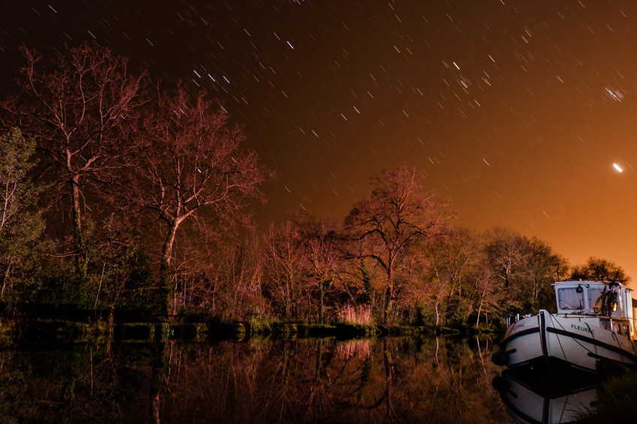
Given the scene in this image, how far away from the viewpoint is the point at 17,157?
16.3 m

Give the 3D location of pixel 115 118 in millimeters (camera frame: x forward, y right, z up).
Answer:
(22303, -10060, 4605)

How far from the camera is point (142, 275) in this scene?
2158 cm

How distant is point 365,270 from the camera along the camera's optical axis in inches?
1351

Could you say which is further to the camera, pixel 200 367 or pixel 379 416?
pixel 200 367

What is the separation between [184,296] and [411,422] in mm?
22218

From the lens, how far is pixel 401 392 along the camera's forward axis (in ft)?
26.1

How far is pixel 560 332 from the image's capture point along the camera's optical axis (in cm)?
1148

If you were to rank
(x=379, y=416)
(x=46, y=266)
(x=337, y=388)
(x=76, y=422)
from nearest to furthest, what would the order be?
(x=76, y=422)
(x=379, y=416)
(x=337, y=388)
(x=46, y=266)

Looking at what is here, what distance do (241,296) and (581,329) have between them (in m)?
17.3

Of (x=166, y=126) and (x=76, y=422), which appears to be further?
(x=166, y=126)

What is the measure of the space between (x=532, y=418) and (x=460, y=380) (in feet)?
11.0

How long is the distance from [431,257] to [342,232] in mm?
9881

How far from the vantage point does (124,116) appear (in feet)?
73.2

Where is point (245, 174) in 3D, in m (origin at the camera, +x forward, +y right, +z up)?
(23.97, -3.92, 2.00)

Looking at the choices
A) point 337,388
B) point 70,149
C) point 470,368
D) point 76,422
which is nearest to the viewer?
point 76,422

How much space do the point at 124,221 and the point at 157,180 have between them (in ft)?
8.66

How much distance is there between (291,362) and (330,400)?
4633 millimetres

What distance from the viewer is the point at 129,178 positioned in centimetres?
2233

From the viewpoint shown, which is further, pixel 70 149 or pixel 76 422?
pixel 70 149

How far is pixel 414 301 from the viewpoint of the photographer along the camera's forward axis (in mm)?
33804

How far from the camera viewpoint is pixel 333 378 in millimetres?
9133

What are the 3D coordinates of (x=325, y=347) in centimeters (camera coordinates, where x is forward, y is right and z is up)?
(1681, 28, -514)
